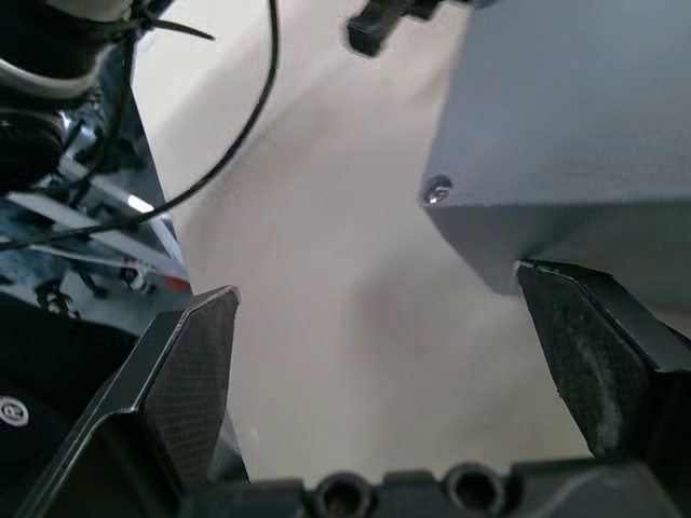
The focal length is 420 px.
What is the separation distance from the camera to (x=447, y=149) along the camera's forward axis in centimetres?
9.4

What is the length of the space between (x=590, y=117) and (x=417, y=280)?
0.080 metres

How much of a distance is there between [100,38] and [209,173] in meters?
0.088

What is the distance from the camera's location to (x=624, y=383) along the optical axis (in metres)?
0.065

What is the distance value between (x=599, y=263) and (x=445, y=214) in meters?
0.036

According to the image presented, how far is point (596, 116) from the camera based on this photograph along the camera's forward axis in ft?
0.270

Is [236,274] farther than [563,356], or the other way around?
[236,274]

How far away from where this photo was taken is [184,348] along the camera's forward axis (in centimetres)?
7.4

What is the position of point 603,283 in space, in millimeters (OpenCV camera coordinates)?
(48, 5, 78)

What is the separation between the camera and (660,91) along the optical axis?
0.251 feet

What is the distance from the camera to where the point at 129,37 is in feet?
0.750

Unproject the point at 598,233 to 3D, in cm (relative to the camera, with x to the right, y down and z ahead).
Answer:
(5.0, -0.5, 8.2)

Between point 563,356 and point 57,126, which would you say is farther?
point 57,126

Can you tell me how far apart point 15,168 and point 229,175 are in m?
0.113

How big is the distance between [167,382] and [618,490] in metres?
0.063

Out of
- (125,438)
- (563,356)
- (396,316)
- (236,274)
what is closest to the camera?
(125,438)

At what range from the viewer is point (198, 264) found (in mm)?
230

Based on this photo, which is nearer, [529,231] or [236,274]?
[529,231]

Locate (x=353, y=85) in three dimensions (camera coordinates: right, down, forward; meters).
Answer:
(0.003, -0.096, 0.234)

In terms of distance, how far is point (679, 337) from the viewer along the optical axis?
6.4 centimetres

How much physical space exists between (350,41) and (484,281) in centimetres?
9.4

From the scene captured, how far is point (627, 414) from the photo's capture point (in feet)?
0.214

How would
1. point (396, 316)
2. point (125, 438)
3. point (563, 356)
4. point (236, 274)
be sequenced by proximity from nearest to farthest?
point (125, 438)
point (563, 356)
point (396, 316)
point (236, 274)
